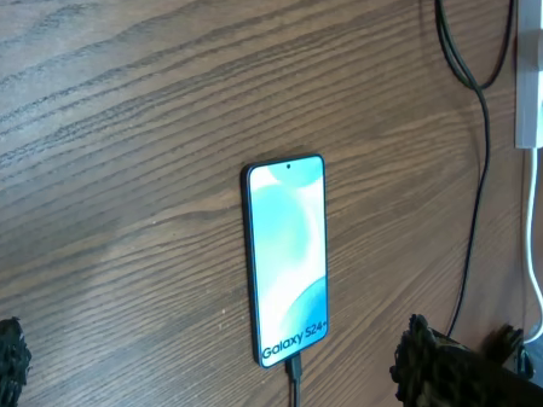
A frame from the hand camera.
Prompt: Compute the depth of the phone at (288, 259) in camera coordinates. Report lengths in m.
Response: About 0.296 meters from the camera.

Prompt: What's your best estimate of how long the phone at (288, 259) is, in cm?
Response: Probably 15.6 centimeters.

